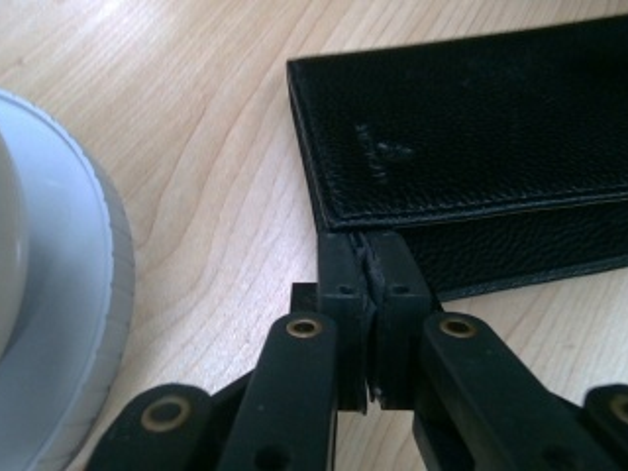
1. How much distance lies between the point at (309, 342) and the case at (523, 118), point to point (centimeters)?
Around 11.2 cm
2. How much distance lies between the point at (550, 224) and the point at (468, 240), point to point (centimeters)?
Around 2.8 cm
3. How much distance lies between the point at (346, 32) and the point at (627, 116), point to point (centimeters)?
Around 11.0 cm
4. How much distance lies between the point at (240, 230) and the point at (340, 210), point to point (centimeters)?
Around 6.0 cm
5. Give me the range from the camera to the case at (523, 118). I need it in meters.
Around 0.138 m
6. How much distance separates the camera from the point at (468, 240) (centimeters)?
Around 12.0 cm
